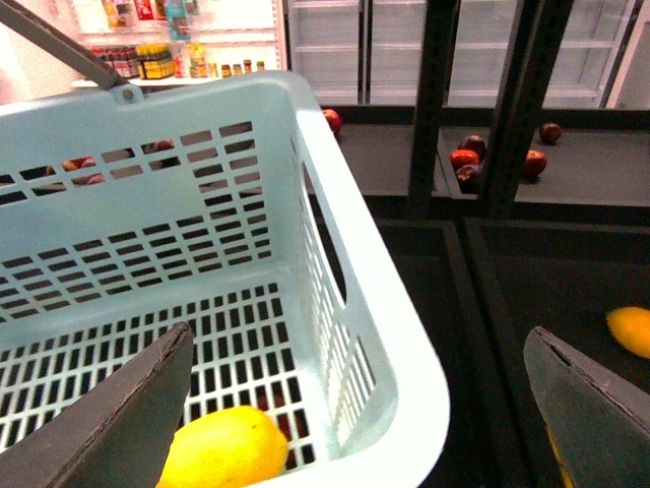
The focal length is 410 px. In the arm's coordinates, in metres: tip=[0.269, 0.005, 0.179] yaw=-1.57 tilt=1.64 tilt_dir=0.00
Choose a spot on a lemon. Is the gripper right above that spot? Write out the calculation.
Lemon: at (234, 447)
Going straight down, the gripper lands at: (355, 475)
Error right in the image ≈ -0.068 m
Error up in the image ≈ 0.085 m
Image right, in the arm's axes = (cos(yaw), sin(yaw)) = (cos(-1.57), sin(-1.57)) = (0.001, -1.000)
Image up, in the arm's axes = (-sin(yaw), cos(yaw)) = (1.000, 0.001)
Move = error right × image right + error up × image up = -0.068 × (0.001, -1.000) + 0.085 × (1.000, 0.001) = (0.085, 0.068) m
New position = tip + move = (0.269, 0.005) + (0.085, 0.068) = (0.354, 0.073) m
Length of the move = √(0.085² + 0.068²) = 0.109 m
Lined up (within 0.02 m)? 0.109 ≥ 0.02, so no
